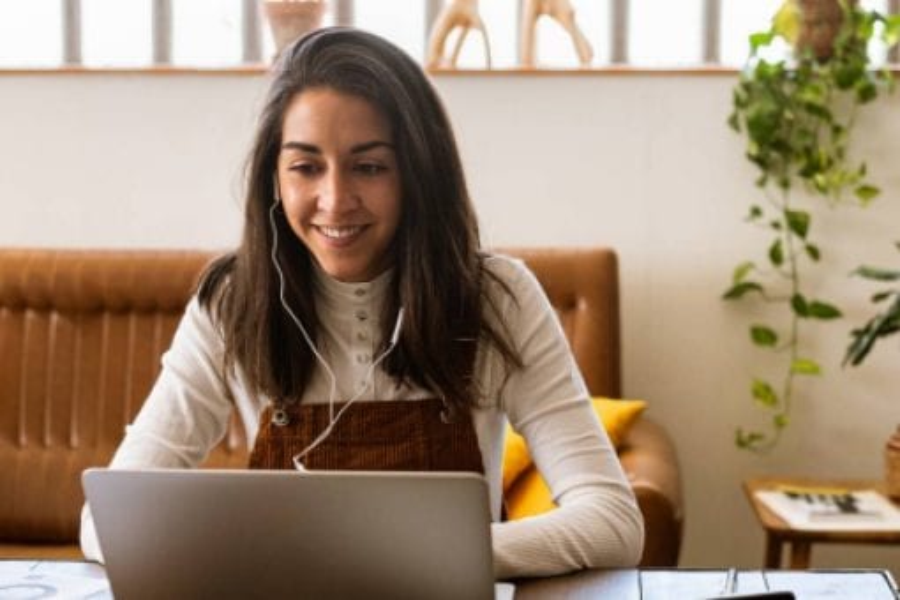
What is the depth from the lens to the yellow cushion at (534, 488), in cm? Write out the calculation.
Edge pixels: (503, 459), (646, 408)
True size across the view ≈ 25.0 cm
Size in pixels = √((646 − 503)² + (459 − 408)²) = 152 px
Focal length ≈ 1490 px
Distance = focal length × true size / size in pixels = 1490 × 25.0 / 152 = 245.1 cm
